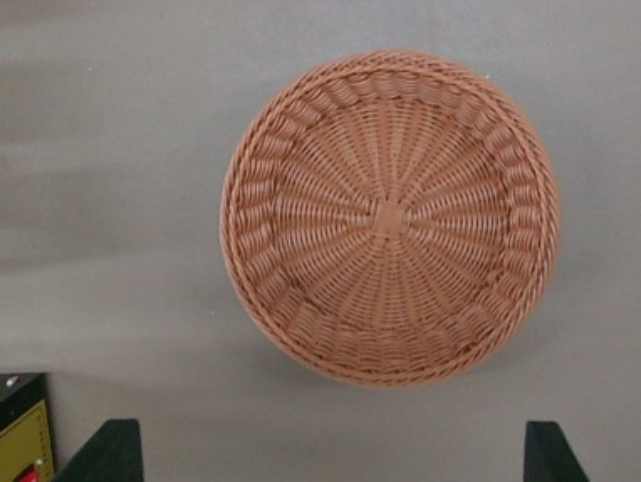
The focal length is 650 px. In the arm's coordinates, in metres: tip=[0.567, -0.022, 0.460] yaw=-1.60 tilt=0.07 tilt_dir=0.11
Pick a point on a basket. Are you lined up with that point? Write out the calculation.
Basket: at (390, 217)
Where the gripper would land: (376, 231)
Gap right in the image ≈ 0.014 m
Gap up in the image ≈ 0.013 m
Image right, in the arm's axes = (cos(yaw), sin(yaw)) = (cos(-1.60), sin(-1.60)) = (-0.029, -1.000)
Image up, in the arm's axes = (-sin(yaw), cos(yaw)) = (1.000, -0.029)
Move = gap right × image right + gap up × image up = 0.014 × (-0.029, -1.000) + 0.013 × (1.000, -0.029) = (0.013, -0.014) m
Goal = tip + move = (0.567, -0.022) + (0.013, -0.014) = (0.580, -0.036) m
Distance to move = √(0.013² + (-0.014)²) = 0.019 m
Lined up (within 0.02 m)? 0.019 < 0.02, so yes
